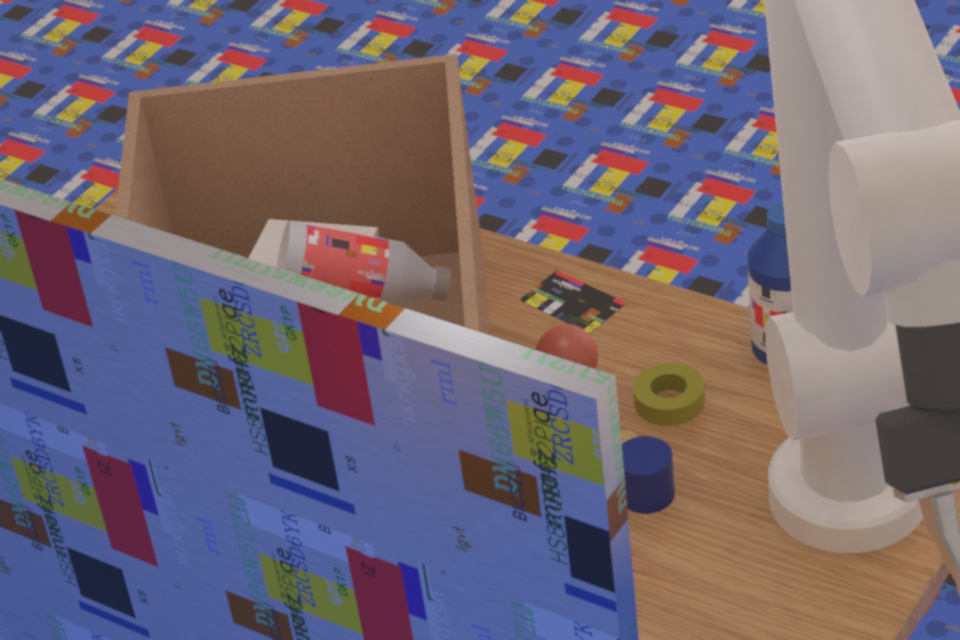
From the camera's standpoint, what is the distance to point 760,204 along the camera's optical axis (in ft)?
11.623

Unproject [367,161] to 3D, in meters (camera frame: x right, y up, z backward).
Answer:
(-0.105, 0.147, -2.187)

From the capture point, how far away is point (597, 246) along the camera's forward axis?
3505 millimetres

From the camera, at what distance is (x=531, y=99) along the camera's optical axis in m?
3.823

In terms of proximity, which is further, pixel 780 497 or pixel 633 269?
pixel 633 269

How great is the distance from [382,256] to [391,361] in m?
0.782

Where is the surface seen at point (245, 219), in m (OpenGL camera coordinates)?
(-0.222, 0.095, -2.222)

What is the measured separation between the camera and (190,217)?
2.217 m

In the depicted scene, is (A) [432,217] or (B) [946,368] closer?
(B) [946,368]

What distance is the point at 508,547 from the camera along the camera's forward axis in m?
1.330

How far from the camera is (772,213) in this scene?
6.616ft

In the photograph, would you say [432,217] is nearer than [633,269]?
Yes

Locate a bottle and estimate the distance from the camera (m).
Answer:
(361, 264), 2.055 m

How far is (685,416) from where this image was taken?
203.9 centimetres

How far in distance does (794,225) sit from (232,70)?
2.320 metres

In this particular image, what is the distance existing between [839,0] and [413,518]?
476 millimetres

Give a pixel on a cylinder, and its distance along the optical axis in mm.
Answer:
(648, 474), 1934 mm

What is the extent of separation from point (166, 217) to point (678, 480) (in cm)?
55.8

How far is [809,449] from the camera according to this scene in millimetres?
1889
